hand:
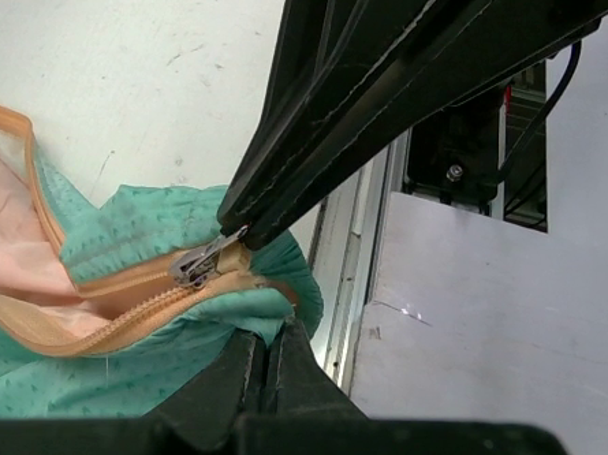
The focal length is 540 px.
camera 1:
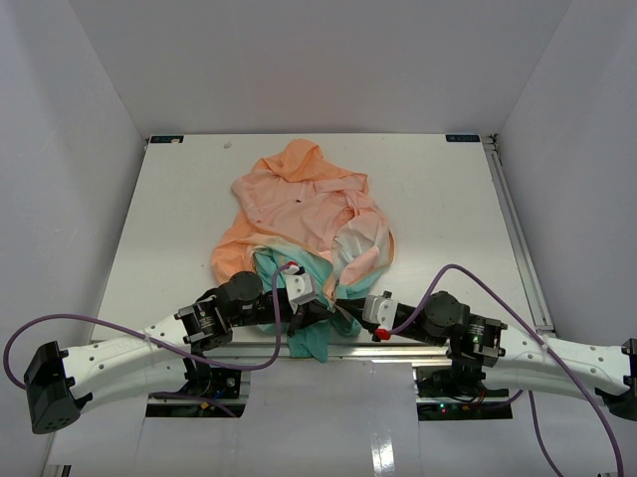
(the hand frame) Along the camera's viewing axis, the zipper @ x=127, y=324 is 0.147 m out.
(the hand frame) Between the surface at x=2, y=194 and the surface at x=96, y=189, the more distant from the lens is the surface at x=96, y=189.
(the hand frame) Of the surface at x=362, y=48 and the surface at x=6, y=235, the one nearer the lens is the surface at x=362, y=48.
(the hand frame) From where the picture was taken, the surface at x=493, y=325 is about 0.356 m away.
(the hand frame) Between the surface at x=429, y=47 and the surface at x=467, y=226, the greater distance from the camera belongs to the surface at x=467, y=226.
